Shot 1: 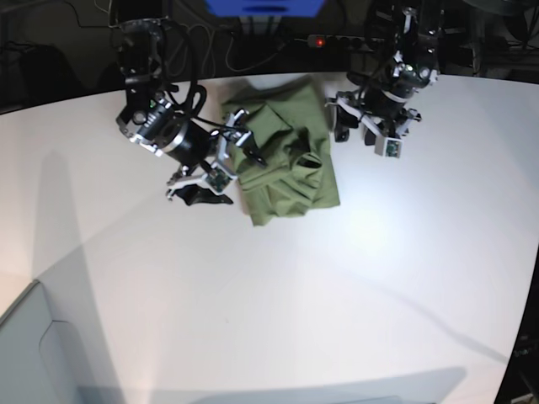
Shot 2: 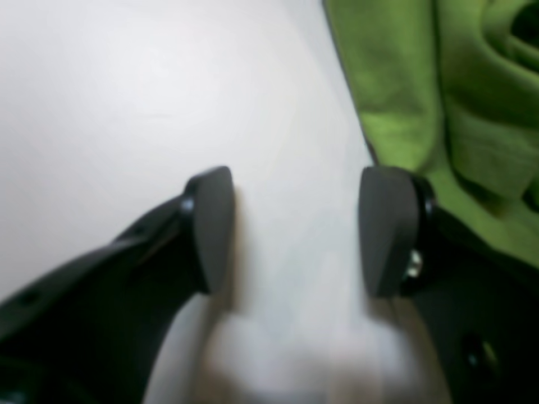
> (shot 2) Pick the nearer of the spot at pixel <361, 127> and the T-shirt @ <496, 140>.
the T-shirt @ <496, 140>
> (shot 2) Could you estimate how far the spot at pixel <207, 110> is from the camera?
about 13 cm
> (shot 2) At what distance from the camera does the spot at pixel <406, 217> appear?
about 7 cm
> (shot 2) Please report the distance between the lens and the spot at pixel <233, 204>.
about 12 cm
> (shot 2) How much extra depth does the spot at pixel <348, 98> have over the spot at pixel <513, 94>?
about 3 cm
